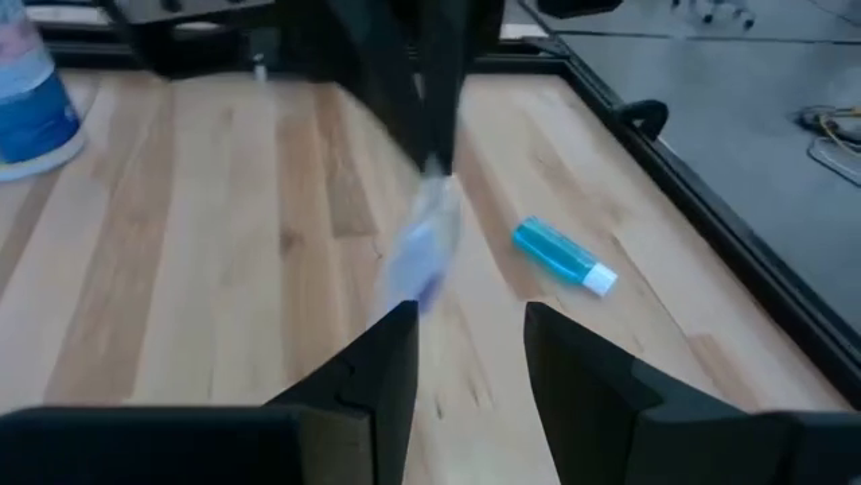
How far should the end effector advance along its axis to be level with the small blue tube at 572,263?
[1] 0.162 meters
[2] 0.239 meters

[2]

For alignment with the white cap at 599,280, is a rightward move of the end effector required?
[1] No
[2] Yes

[2]

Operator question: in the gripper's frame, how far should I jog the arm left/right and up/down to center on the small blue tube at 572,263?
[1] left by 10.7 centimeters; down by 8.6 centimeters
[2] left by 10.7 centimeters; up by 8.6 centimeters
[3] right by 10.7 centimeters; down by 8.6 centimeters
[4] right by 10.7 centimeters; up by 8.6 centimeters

[3]

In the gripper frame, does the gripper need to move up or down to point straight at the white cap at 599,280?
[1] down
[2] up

[1]

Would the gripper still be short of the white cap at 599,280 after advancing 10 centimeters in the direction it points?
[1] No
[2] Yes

[2]

